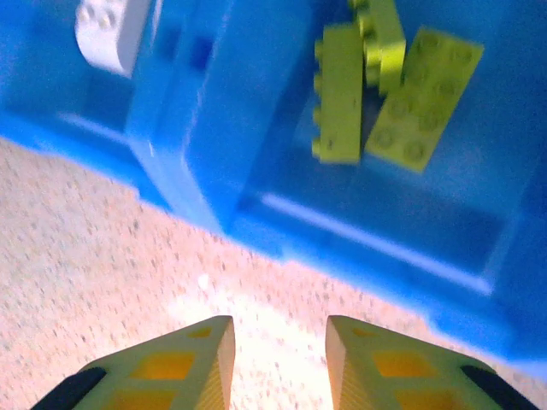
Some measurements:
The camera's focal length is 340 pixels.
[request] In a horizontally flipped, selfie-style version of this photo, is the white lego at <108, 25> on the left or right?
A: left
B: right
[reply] B: right
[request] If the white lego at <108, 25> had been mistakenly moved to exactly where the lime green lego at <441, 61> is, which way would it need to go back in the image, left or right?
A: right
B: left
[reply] B: left
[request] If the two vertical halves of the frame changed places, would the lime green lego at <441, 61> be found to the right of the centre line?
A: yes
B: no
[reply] B: no
